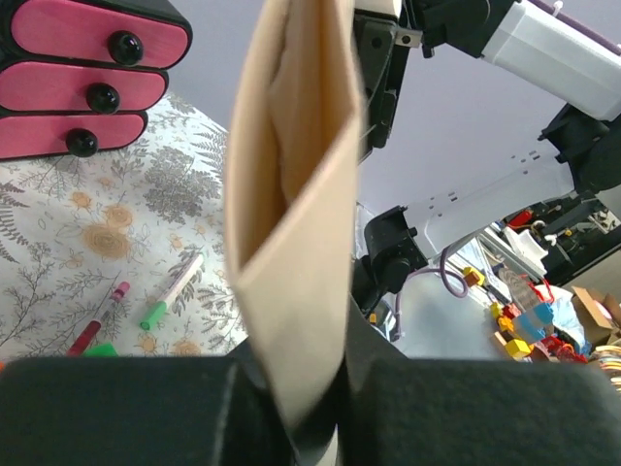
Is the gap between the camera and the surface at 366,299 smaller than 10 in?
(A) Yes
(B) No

B

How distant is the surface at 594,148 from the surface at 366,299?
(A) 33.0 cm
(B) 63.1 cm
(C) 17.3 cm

A

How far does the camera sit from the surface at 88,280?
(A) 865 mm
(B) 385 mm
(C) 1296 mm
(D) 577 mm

B

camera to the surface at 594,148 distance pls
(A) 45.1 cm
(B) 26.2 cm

A

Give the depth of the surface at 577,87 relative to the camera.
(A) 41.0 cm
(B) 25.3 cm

A

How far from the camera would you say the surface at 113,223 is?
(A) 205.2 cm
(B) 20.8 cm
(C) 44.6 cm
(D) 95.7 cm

C

